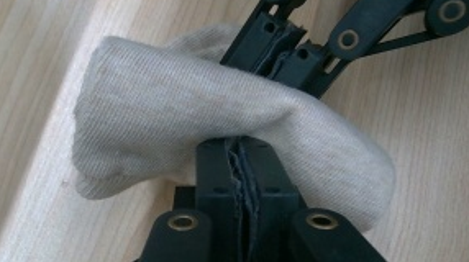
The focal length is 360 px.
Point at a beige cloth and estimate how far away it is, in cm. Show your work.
Location: (164, 102)
Opposite edges: (78, 103), (366, 136)
Apparent size = √((366 - 78)² + (136 - 103)²) = 290 px
Real size ≈ 7.1 cm
Distance from the camera = focal length × real size / apparent size = 360 × 7.1 / 290 = 8.8 cm
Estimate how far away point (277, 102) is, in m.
0.084
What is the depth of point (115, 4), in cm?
15.5
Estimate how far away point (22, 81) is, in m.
0.147
